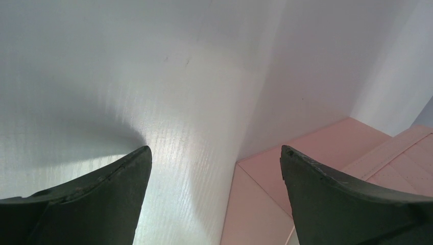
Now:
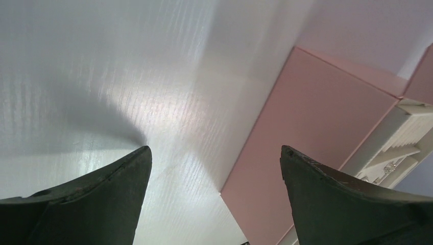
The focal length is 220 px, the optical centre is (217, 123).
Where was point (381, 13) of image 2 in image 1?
[305, 105]
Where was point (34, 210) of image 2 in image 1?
on the gripper
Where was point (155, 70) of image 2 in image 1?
hidden
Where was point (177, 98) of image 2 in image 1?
[144, 211]
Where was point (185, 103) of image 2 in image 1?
[151, 212]
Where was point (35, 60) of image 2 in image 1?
hidden
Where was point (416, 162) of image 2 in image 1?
hidden
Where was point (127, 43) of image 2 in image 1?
hidden
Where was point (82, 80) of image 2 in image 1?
hidden
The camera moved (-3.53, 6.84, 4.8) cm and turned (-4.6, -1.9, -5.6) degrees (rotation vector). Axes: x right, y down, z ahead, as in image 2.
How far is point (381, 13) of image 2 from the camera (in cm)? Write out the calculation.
Match in image 1: (305, 105)
Lens distortion: small
Corrected for the turn = (305, 105) rotated by (4.6, 1.9, 5.6) degrees = (317, 96)
Shift in y = 96 - 13 = 83 px
Pixels from centre = 96 - 123 = -27 px
Depth = (focal length * move down - pixels from centre * move ahead) / shift = (220 * 6.84 - (-27) * 4.8) / 83 = (1504.8 - (-129.6)) / 83 = 1634.4 / 83 = 19.7 cm
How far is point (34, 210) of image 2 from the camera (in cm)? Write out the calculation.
Match in image 1: it moves with the camera, so can't triangulate
Estimated depth: about 5.4 cm
